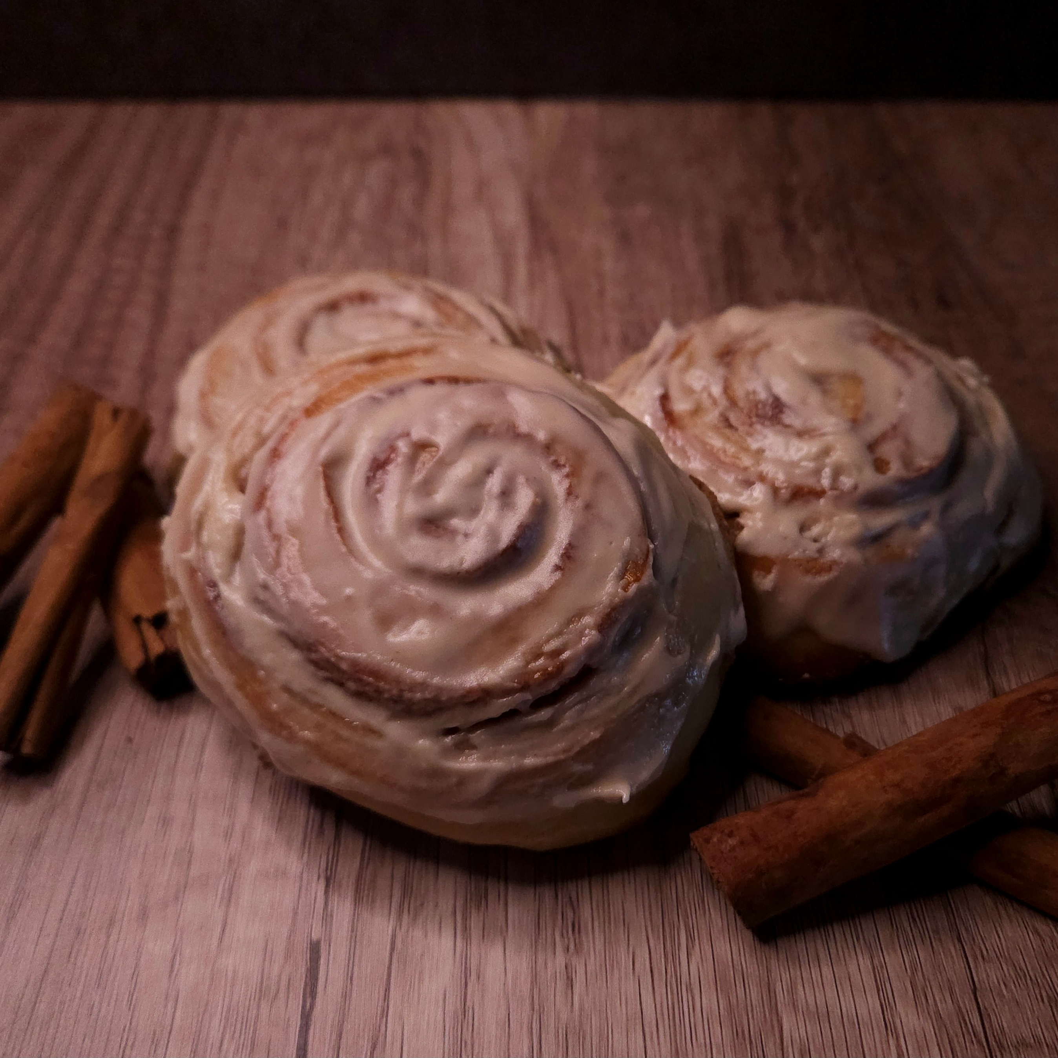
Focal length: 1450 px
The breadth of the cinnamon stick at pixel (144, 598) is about 1.2 centimeters.
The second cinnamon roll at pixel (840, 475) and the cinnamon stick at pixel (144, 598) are 13.6 centimeters apart.
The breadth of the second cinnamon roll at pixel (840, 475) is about 7.6 centimeters.
